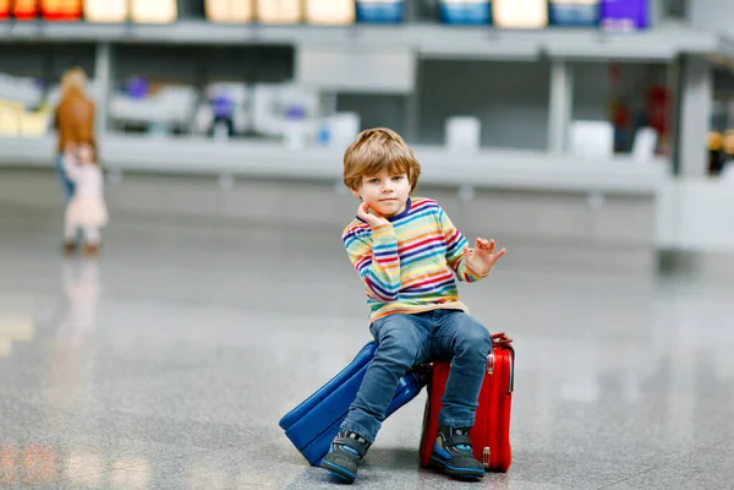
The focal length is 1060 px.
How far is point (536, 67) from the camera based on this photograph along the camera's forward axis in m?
14.2

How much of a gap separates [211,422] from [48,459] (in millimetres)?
783

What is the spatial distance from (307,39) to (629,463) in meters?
10.7

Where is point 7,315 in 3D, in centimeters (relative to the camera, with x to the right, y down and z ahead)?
(-208, 41, 616)

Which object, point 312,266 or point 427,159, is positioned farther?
point 427,159

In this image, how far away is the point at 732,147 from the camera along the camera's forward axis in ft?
76.8

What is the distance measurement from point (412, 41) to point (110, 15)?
4173 millimetres

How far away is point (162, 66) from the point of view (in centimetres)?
1479

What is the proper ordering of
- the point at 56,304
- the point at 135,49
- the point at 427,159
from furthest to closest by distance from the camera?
the point at 135,49 > the point at 427,159 > the point at 56,304

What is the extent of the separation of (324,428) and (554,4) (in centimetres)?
1031

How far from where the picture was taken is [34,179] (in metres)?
14.4

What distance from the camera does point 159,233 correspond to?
44.5ft

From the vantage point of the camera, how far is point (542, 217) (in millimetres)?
12547

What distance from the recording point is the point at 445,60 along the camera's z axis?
14.6 meters

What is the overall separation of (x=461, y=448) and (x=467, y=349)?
0.29 meters

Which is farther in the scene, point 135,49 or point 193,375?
point 135,49

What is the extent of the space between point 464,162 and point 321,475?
31.8 ft

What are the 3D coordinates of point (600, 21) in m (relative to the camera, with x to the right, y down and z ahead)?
(2.77, -2.65, 12.63)

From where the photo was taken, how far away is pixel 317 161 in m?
13.0

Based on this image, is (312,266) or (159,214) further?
(159,214)

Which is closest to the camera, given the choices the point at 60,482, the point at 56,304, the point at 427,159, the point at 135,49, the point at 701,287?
the point at 60,482

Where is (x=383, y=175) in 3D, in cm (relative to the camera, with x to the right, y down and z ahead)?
(5, -21, 323)

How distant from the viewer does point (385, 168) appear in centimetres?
321
